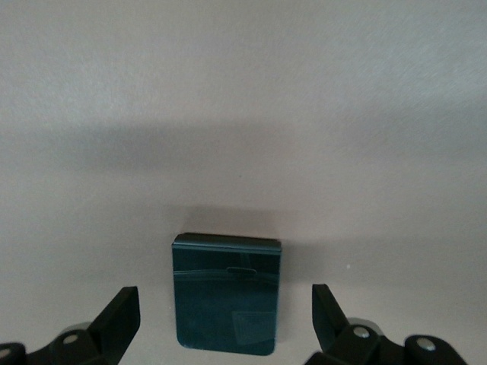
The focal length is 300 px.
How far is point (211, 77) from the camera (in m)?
0.18
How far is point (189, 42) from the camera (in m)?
0.17
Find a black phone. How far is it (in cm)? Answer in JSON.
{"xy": [227, 301], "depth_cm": 20.0}
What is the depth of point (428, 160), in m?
0.18
